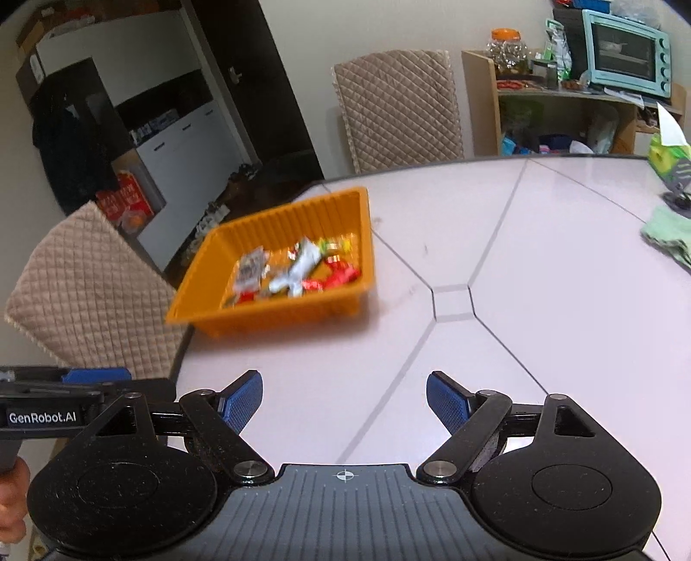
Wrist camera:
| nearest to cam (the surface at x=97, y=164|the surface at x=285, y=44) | the surface at x=285, y=44 |
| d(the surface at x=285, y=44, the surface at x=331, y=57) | 8.5 inches |
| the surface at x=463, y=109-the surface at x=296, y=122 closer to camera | the surface at x=463, y=109 |
